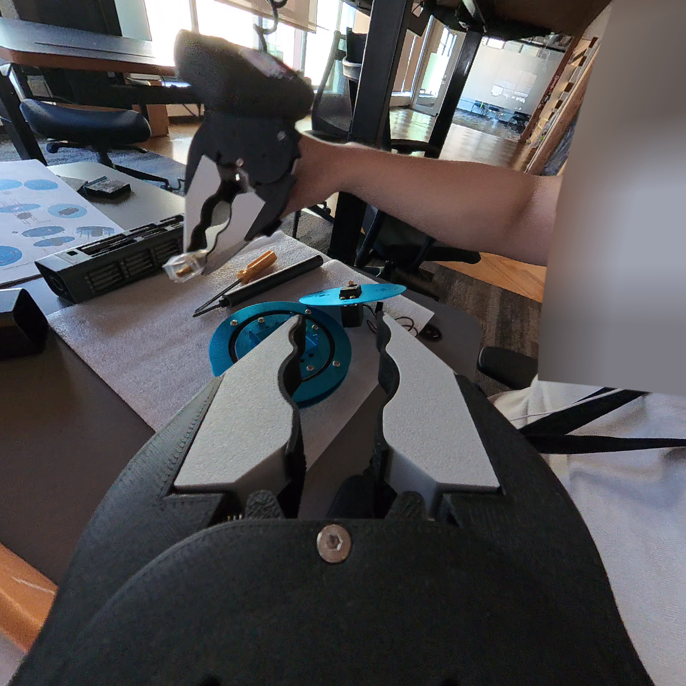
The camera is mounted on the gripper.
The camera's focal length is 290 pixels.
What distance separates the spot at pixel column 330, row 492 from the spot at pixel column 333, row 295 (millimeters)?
199
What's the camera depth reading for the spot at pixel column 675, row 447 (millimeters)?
181
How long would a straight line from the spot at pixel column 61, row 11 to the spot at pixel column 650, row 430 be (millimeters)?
2683
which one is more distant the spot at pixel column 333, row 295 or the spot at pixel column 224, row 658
spot at pixel column 333, row 295
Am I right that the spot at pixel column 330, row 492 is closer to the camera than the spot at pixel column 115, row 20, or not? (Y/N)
Y
